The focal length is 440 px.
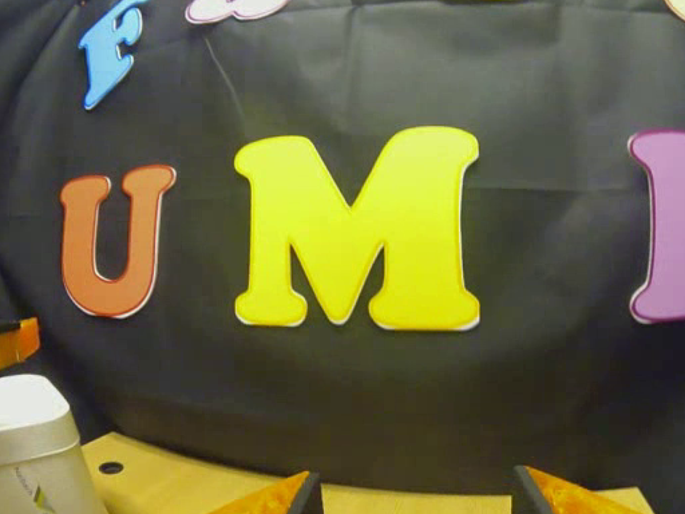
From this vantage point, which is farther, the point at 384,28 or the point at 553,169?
the point at 384,28

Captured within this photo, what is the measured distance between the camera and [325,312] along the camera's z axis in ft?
1.903

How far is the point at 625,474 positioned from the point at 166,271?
2.750 ft

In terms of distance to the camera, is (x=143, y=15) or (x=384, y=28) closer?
(x=384, y=28)

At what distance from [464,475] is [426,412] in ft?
0.519

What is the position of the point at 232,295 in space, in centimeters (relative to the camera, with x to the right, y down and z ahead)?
(-16.8, 6.3, 62.9)

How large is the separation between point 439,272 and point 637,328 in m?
0.284

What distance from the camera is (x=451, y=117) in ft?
1.803

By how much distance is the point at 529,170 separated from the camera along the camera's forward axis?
20.08 inches

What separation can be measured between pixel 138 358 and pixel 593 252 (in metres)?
0.754

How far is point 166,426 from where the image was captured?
718 millimetres

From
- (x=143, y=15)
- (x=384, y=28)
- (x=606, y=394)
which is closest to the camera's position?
(x=606, y=394)

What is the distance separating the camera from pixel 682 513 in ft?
1.402

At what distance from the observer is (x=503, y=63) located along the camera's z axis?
54.0 cm

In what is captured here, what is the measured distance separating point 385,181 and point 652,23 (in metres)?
0.564

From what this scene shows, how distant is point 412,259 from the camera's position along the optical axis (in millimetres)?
544

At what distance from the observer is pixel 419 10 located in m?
0.594

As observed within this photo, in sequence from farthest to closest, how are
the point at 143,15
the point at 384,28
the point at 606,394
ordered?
the point at 143,15, the point at 384,28, the point at 606,394

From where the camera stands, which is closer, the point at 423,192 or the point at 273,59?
the point at 423,192

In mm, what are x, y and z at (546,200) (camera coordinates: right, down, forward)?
(259, -87, 499)

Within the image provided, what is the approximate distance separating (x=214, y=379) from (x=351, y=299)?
28.8 cm

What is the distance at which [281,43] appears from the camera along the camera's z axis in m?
0.649

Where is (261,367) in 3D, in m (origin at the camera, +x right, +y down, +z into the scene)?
(-0.127, 0.186, 0.621)
